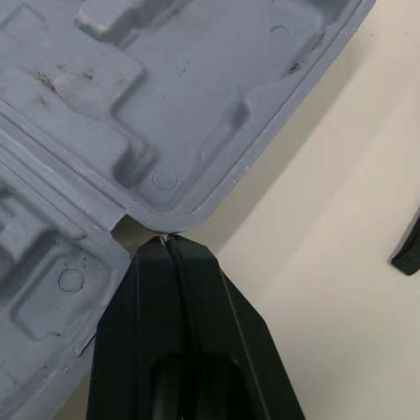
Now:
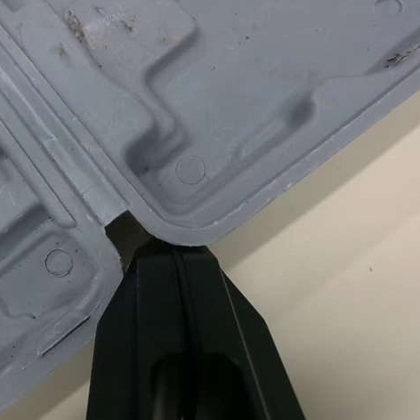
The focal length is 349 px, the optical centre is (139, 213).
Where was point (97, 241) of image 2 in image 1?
moved
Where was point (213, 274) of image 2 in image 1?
on the gripper
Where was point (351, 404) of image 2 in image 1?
out of view
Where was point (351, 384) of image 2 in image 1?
out of view
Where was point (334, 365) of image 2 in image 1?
out of view
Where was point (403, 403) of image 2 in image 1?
out of view
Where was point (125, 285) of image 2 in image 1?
on the gripper
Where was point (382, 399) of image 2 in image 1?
out of view
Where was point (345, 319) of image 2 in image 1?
out of view
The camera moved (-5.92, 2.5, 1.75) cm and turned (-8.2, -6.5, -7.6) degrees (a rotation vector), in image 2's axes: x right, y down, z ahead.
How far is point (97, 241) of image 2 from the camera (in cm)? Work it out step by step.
Match in image 1: it moved, so can't triangulate
Depth ≈ 8.3 cm
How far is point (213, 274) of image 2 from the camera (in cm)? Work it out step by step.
Match in image 1: it moves with the camera, so can't triangulate
Depth ≈ 7.4 cm
